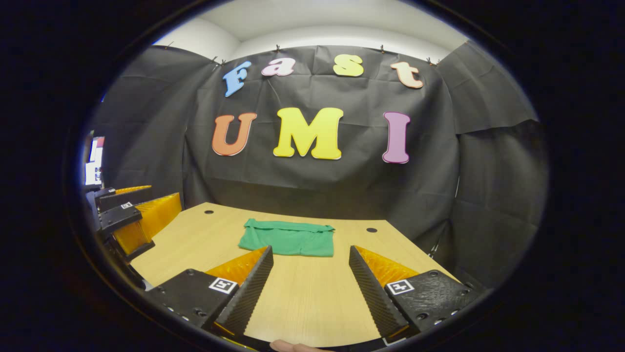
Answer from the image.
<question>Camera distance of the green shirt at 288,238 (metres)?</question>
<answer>0.564 metres</answer>
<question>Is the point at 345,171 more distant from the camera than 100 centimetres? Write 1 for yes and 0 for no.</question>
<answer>0</answer>
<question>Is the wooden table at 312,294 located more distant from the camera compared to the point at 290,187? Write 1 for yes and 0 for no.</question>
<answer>0</answer>
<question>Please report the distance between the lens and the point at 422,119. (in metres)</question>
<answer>0.667 metres</answer>
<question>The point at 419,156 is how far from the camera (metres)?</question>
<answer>0.692 metres</answer>
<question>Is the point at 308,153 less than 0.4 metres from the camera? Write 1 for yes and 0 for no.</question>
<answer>0</answer>
